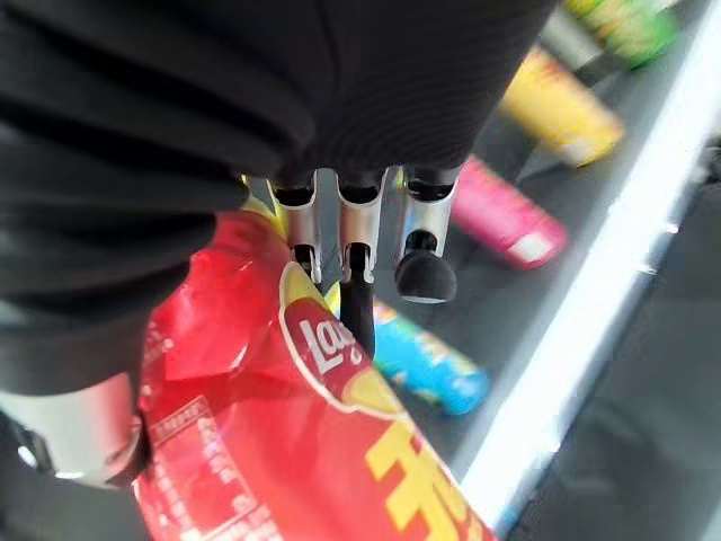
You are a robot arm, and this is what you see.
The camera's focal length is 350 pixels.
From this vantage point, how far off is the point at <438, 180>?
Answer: 4.2in
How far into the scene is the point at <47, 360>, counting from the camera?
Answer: 2.1in
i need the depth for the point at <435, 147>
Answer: 3.1in
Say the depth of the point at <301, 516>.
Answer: 2.9in
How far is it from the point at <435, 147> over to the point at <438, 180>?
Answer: 1.2in
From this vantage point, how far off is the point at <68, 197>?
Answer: 1.7in
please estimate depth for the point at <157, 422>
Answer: 3.5in
